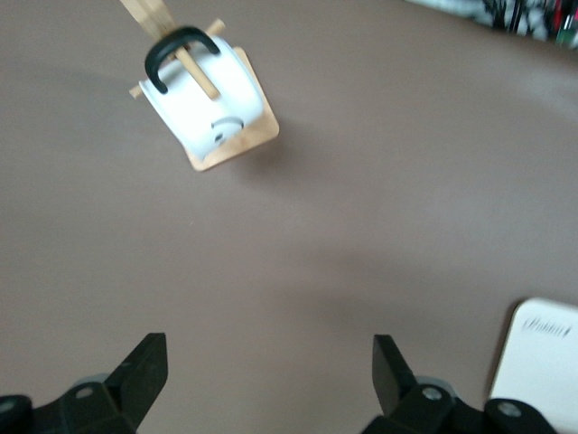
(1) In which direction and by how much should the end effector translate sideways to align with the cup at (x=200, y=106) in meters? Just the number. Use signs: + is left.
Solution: 0.071
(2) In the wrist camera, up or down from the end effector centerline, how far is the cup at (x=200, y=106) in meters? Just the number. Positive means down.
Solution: -0.151
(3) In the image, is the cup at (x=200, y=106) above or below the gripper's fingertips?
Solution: Above
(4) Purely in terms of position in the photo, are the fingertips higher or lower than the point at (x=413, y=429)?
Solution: Higher
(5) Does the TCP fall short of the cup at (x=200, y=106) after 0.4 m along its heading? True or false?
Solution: False
